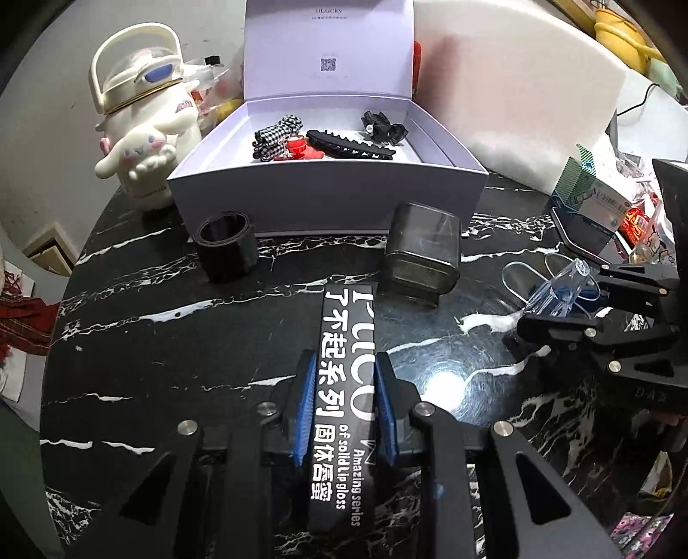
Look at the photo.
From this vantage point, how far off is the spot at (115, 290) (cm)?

Roughly 15.4 centimetres.

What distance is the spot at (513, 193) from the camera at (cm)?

25.1 centimetres from the camera.

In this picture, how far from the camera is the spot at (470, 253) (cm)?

Depth: 18.3 centimetres.

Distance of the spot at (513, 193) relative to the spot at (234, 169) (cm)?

That's roughly 29.5 centimetres.

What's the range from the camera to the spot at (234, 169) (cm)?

That's 14.1 centimetres.

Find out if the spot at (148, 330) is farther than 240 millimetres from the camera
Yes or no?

No.

